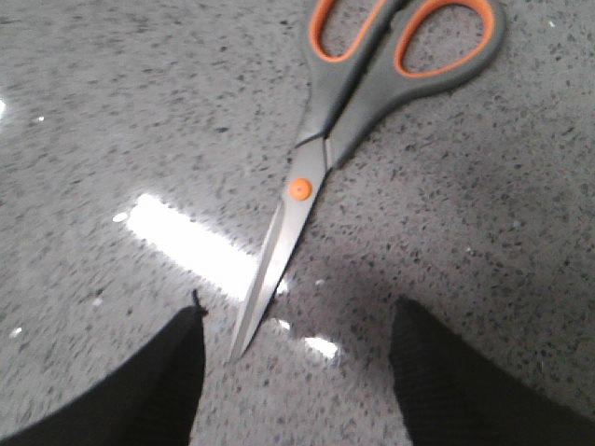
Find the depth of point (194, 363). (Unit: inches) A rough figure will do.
About 4 in
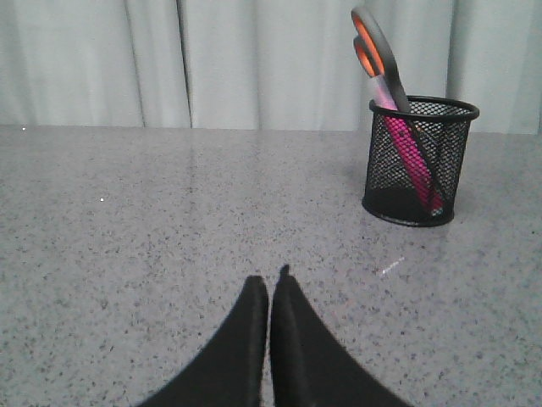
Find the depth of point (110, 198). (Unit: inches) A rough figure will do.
About 16 in
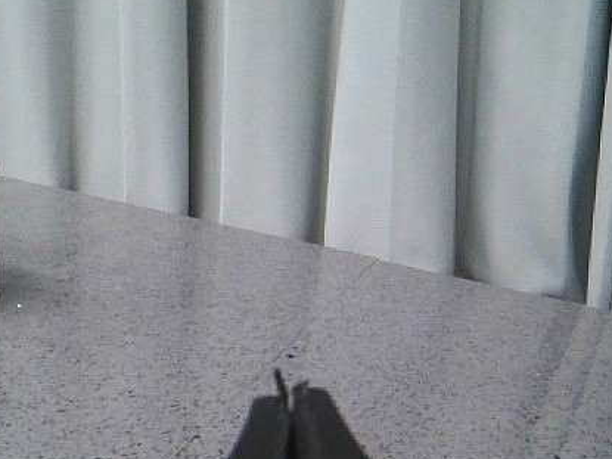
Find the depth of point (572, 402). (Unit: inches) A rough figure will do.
About 18 in
